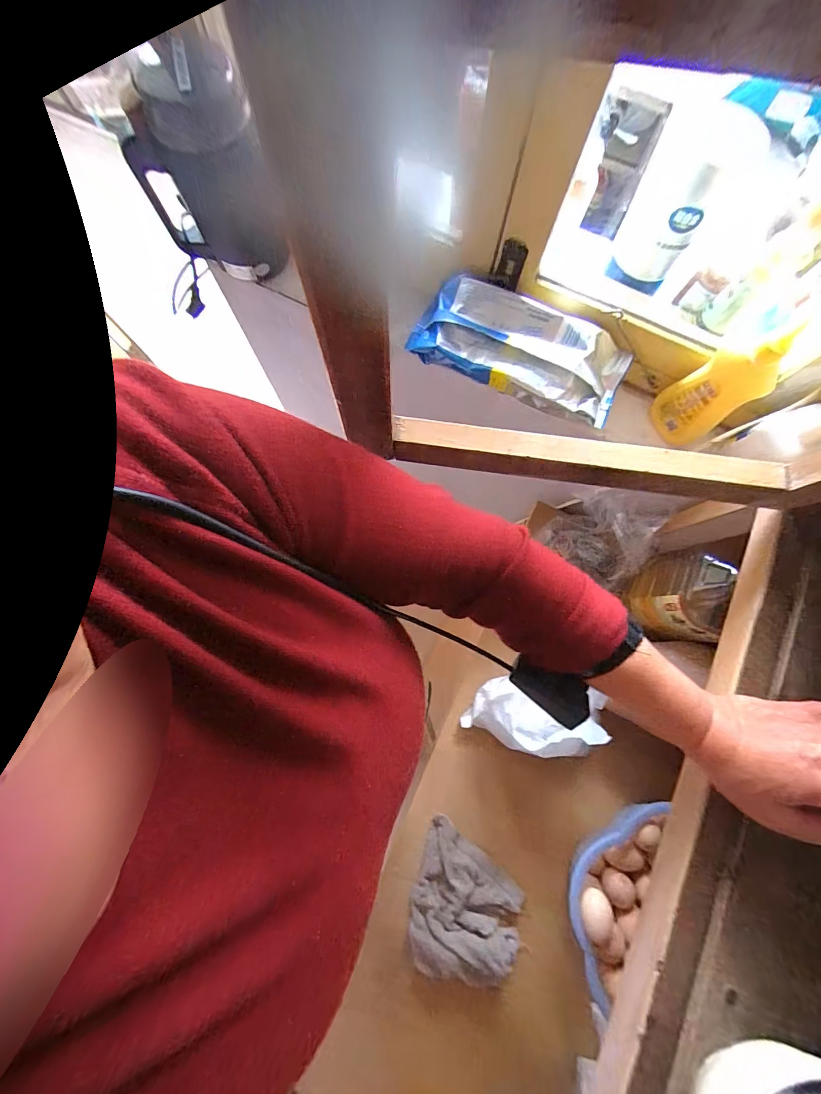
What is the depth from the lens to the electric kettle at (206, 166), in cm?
44.1
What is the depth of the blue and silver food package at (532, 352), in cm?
46.7
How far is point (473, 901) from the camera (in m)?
0.541
